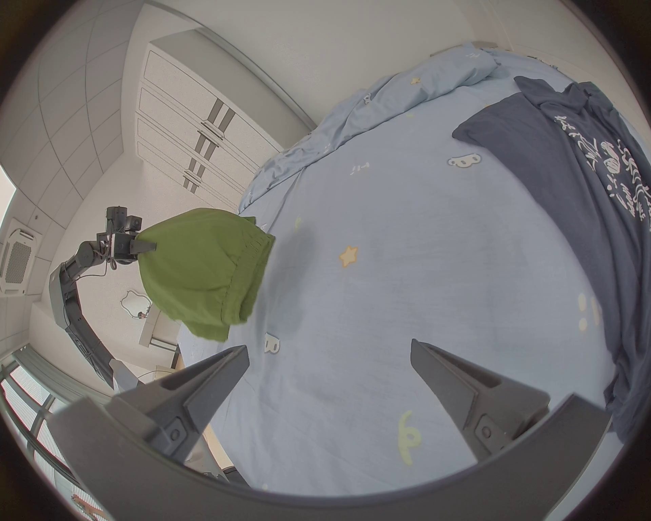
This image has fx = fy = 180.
Camera distance of the point at [326, 192], in centimeters?
42.2 cm
What distance is the point at [345, 193] from the camera at, in centimeters?
36.0 cm
Give the depth of the point at [308, 313] relative to the camera. I need it in centimeters.
26.2 cm
